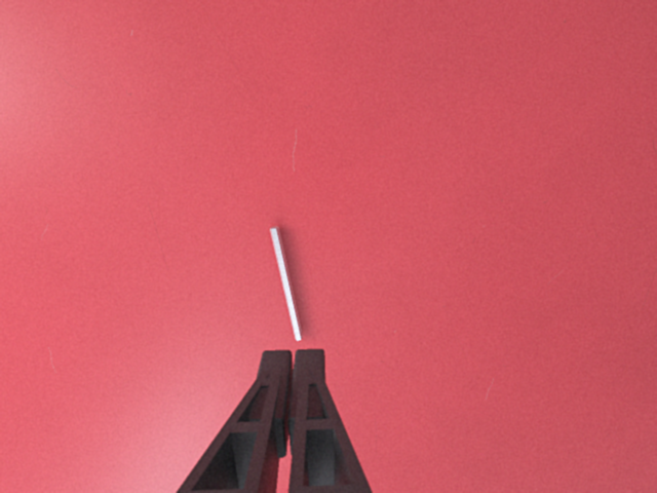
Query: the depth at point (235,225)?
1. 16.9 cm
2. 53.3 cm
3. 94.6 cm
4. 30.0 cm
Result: 1.
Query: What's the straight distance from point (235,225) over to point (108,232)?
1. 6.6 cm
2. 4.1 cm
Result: 1.
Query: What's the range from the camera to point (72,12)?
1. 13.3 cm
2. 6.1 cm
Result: 1.
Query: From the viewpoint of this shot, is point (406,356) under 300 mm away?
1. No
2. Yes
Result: 2.
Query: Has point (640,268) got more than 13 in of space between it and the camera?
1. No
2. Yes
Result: 1.
